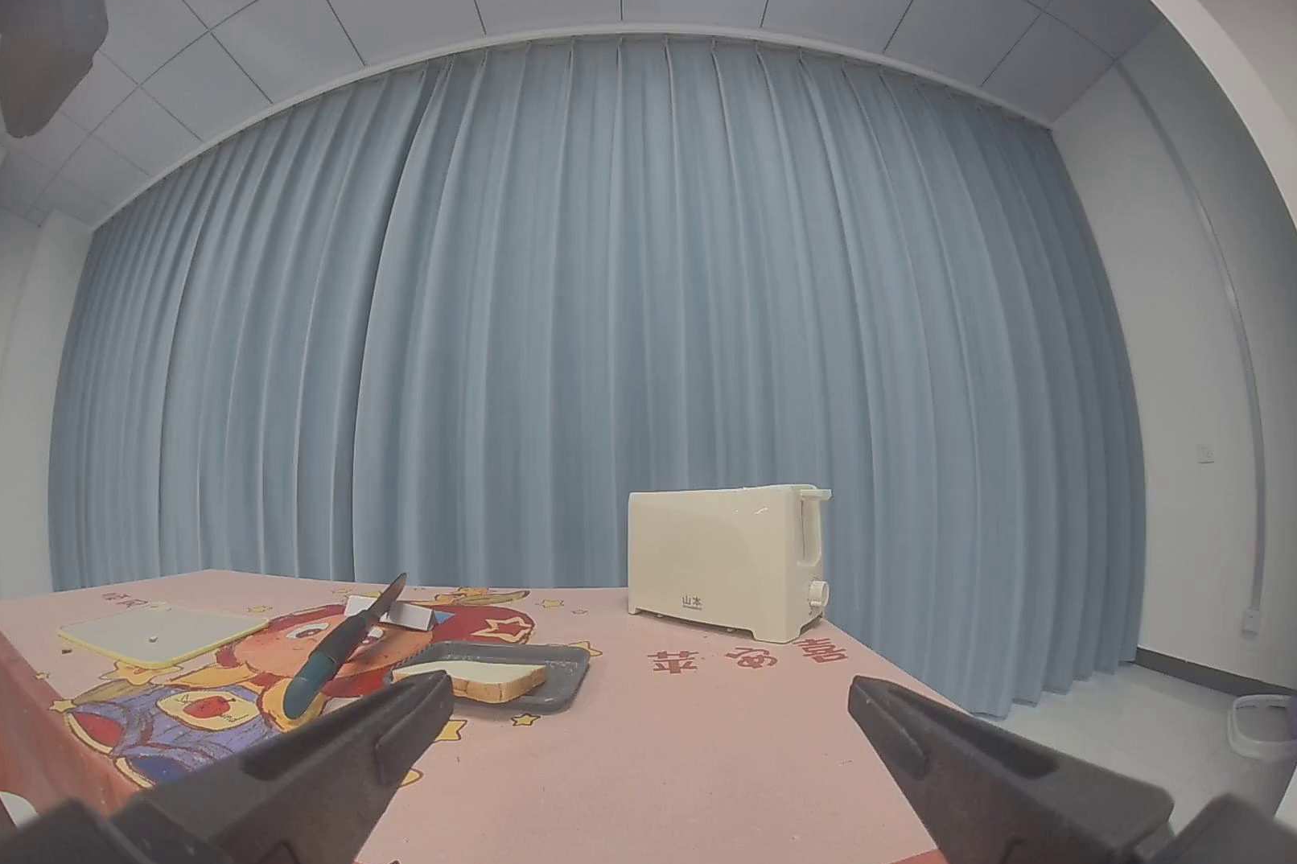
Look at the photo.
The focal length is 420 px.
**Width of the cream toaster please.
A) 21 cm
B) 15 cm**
B)

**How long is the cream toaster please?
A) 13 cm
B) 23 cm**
B)

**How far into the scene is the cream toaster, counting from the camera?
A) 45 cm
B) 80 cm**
A)

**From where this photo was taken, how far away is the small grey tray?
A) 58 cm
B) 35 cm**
B)

